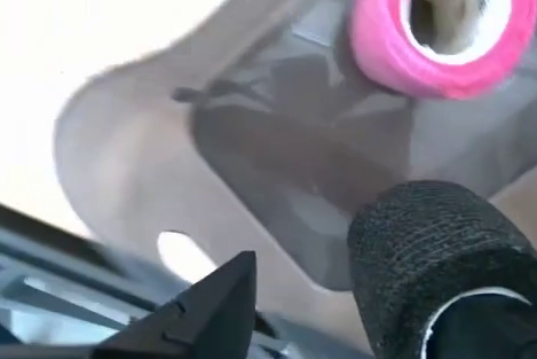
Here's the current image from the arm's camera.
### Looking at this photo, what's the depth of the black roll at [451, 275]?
The camera is 0.09 m from the black roll at [451, 275].

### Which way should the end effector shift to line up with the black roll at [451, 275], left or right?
Right!

